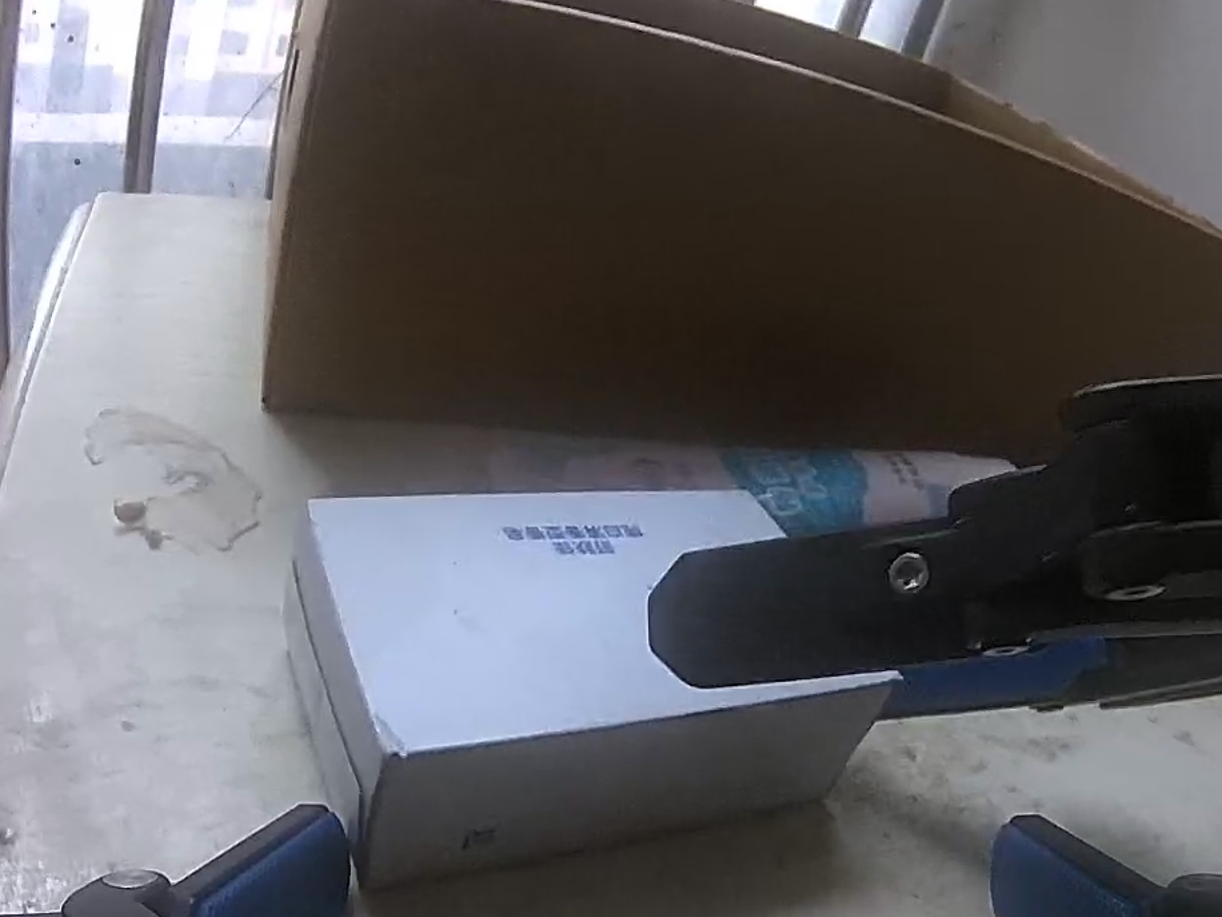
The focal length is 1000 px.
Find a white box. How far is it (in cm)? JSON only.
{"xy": [535, 641], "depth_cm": 14.3}
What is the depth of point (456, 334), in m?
0.229
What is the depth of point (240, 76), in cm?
64.8
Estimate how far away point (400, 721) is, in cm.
12.2
